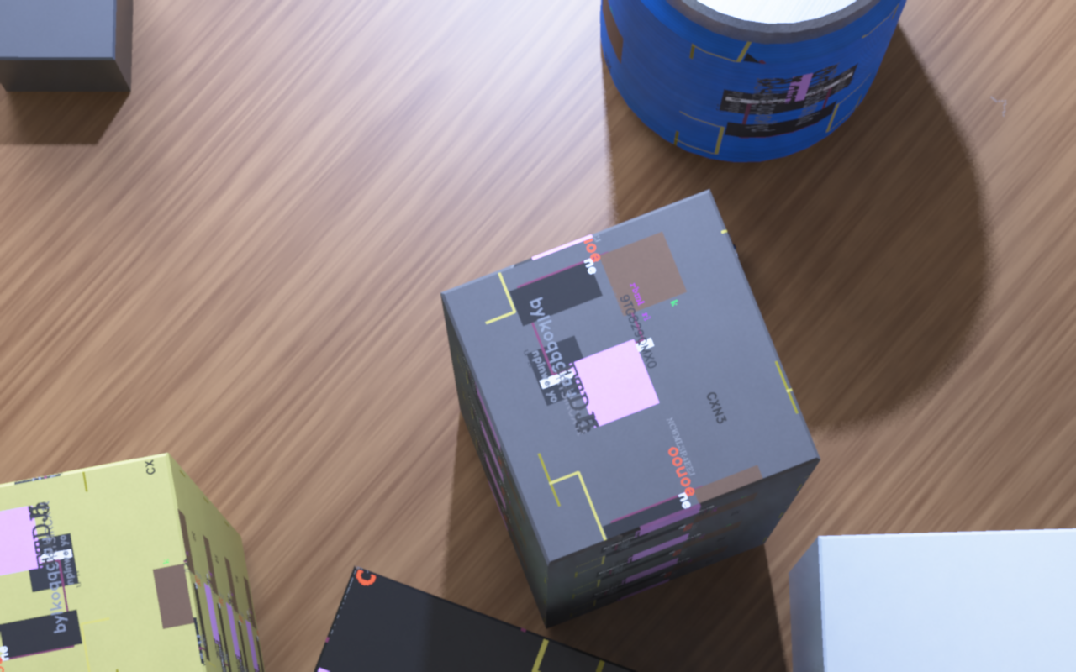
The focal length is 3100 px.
From the lens, the box at [627, 407] is about 734 millimeters away.
From the look of it, the spot at [137, 506] is 733 millimeters from the camera.
The distance between the lens and the spot at [698, 471] is 731 millimeters.
distance from the spot at [137, 506] to the box at [627, 407] is roughly 118 millimeters
The spot at [392, 70] sits 941 millimeters from the camera.
